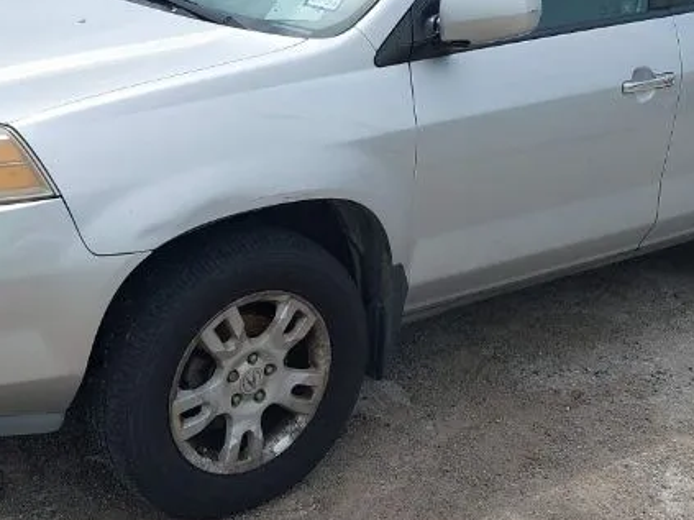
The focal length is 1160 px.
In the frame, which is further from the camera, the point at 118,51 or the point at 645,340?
the point at 645,340

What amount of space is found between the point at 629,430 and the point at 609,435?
8cm

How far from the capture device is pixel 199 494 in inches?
119

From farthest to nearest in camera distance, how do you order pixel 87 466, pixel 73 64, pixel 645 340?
pixel 645 340, pixel 87 466, pixel 73 64

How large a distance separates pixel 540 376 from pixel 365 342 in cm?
101

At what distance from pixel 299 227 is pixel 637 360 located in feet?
5.29

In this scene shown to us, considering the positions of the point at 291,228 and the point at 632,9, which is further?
the point at 632,9

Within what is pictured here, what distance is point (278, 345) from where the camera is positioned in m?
3.06

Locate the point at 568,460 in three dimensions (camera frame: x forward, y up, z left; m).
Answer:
(3.52, -0.59, -0.66)

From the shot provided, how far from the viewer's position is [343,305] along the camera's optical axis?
3.12 m

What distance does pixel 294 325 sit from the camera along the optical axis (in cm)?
309

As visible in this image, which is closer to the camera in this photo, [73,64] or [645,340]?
[73,64]

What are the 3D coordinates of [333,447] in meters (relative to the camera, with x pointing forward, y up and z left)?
(3.46, -0.55, 0.04)

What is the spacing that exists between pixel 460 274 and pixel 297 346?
1.95ft

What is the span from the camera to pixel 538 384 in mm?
3969

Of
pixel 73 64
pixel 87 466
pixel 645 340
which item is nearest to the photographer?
pixel 73 64

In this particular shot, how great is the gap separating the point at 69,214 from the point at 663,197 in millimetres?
2188

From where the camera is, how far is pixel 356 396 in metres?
3.30

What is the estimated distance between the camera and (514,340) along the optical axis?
169 inches

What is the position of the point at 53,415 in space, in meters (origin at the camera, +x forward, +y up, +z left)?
(2.80, -0.37, 0.70)

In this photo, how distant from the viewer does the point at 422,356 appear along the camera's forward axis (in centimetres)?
413

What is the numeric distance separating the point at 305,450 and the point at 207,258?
70 cm

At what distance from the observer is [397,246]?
10.6 feet
